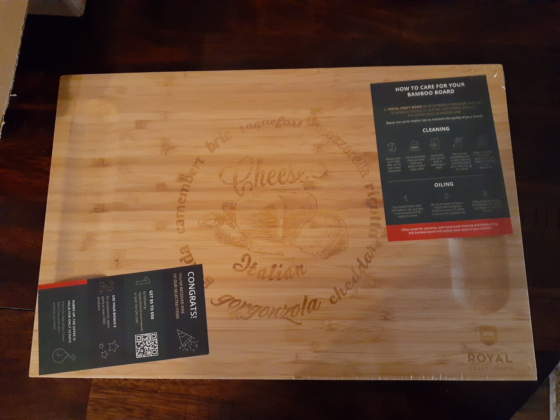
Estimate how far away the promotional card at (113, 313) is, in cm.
37.0
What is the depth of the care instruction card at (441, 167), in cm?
38.5
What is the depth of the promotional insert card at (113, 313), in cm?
37.0
